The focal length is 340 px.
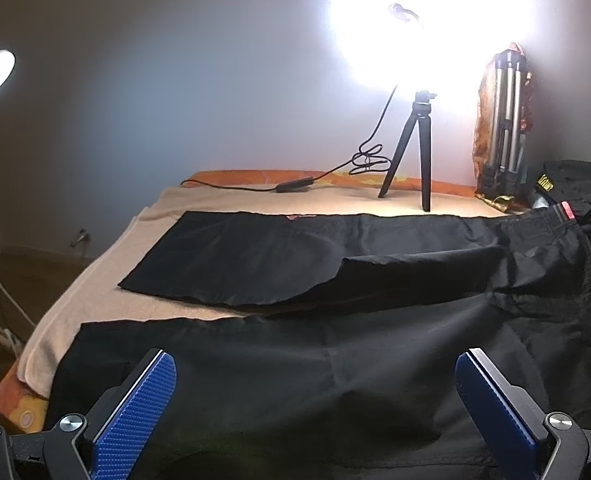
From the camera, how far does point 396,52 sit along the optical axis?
45.8 centimetres

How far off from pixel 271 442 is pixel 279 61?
54.8 centimetres

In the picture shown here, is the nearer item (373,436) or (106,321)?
(373,436)

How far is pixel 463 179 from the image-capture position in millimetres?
547

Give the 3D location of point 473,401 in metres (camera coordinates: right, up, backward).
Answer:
(0.055, -0.051, -0.084)

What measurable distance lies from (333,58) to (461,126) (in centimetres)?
24.7

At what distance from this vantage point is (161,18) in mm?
498

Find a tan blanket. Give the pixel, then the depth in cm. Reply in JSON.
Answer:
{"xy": [67, 306], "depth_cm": 32.2}

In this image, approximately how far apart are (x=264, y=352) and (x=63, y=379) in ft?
0.631

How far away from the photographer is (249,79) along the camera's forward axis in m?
0.543

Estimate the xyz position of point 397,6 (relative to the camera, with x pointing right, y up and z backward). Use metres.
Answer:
(0.146, 0.353, -0.393)

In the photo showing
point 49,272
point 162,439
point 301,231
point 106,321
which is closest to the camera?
point 162,439

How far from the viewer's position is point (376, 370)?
0.226m

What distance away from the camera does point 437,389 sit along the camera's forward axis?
0.685 ft

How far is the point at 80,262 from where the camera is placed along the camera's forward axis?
3.025 ft

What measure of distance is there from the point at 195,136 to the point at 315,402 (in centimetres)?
57.1

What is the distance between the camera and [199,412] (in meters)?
0.204
